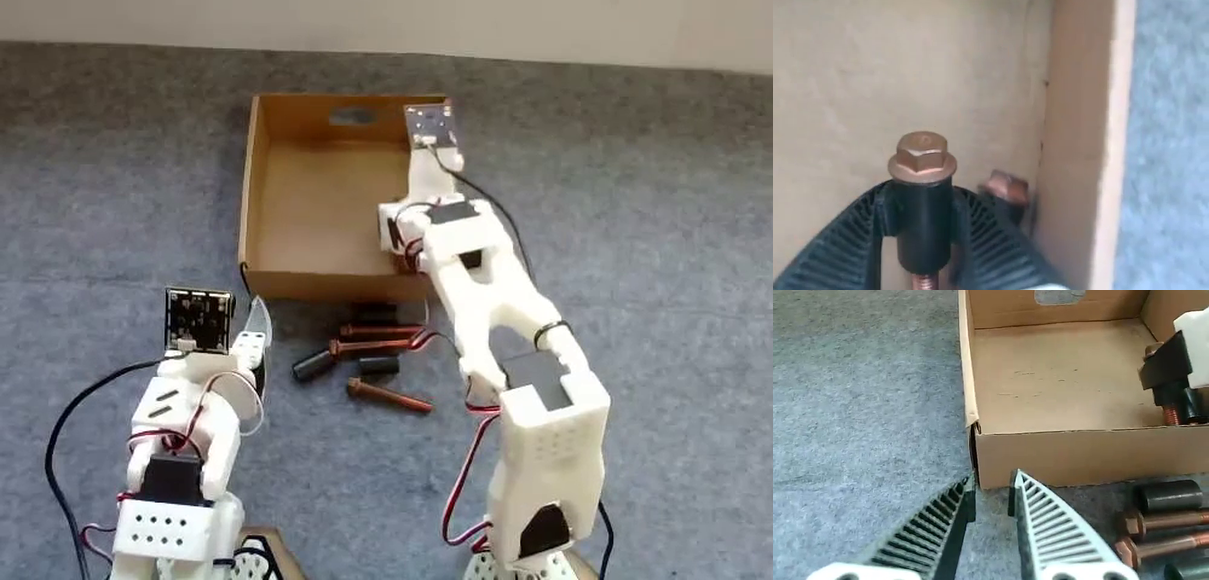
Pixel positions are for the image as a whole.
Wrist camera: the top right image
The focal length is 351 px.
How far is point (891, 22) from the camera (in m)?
0.17
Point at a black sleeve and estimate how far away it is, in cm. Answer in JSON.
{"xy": [921, 233], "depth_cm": 11.3}
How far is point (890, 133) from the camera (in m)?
0.16
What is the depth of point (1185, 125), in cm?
14.7
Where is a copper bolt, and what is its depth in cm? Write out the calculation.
Location: (923, 158)
Edge pixels: (891, 157), (954, 157)
Span in pixels = 954 - 891 = 63 px
True span ≈ 2.0 cm
Distance from the camera = focal length * true span / span in pixels = 351 * 2.0 / 63 = 11.1 cm
